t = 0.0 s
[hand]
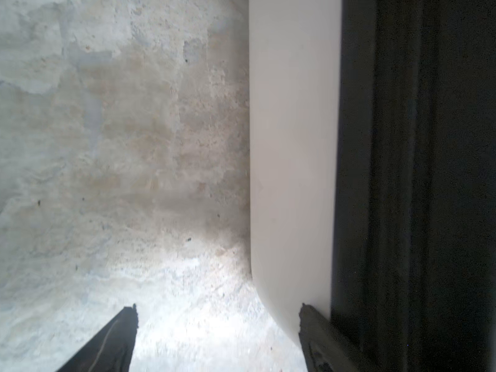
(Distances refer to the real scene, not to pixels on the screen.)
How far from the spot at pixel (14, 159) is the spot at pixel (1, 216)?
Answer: 29 millimetres
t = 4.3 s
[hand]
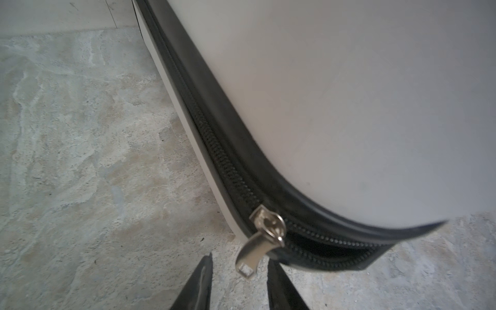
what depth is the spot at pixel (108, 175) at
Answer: 184 millimetres
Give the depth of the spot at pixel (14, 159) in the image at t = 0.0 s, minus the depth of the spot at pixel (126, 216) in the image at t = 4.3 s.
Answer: -71 millimetres
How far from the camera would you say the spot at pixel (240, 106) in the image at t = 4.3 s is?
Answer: 67 millimetres
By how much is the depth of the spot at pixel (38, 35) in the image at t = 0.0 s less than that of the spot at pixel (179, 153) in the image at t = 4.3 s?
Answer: 102 millimetres
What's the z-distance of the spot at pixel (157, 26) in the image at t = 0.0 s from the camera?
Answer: 139 millimetres
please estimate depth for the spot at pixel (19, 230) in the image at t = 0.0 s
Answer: 94 millimetres
